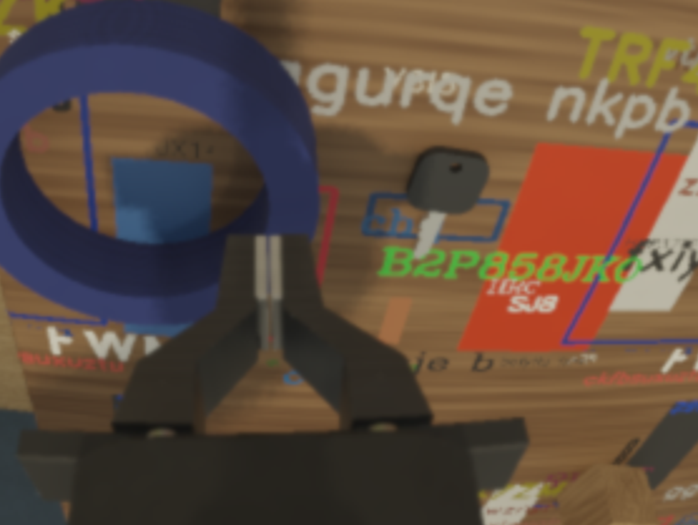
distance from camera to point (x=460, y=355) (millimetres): 306
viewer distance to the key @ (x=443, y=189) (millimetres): 236
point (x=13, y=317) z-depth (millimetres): 273
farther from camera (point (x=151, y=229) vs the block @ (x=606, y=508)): block @ (x=606, y=508)
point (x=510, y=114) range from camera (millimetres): 222
